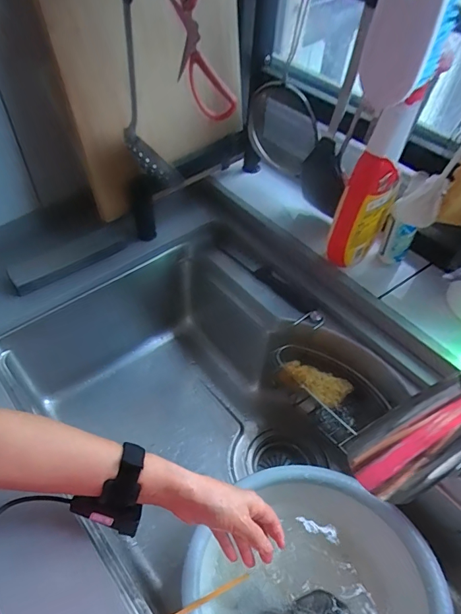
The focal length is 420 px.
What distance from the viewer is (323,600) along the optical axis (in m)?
0.53

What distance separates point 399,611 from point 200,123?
2.545ft

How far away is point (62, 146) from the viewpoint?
2.657 feet

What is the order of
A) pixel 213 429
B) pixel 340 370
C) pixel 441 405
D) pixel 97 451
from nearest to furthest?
pixel 441 405 → pixel 97 451 → pixel 340 370 → pixel 213 429

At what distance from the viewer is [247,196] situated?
0.86m

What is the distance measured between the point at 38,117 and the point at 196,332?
17.87 inches

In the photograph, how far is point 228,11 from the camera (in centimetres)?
71.1

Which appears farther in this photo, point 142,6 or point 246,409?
point 246,409

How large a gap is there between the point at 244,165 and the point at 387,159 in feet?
1.13

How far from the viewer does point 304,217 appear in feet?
2.62

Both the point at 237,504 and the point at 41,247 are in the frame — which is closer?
the point at 237,504

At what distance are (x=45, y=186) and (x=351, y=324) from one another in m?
0.71

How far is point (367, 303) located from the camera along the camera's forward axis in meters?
0.64

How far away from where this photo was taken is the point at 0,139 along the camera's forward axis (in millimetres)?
734

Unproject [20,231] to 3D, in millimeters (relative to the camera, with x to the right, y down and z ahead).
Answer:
(-357, -121, 703)

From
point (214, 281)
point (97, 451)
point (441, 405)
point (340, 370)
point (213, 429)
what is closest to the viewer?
point (441, 405)

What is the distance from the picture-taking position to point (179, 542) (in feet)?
1.97

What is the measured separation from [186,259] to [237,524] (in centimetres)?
50.8

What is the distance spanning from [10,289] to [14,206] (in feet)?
1.22

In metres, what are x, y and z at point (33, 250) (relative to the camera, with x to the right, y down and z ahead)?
(-0.327, -0.087, 0.684)

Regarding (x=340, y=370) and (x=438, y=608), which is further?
(x=340, y=370)

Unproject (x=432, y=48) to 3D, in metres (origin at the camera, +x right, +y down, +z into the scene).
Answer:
(0.117, -0.148, 0.304)

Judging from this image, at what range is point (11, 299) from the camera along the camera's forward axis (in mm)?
661
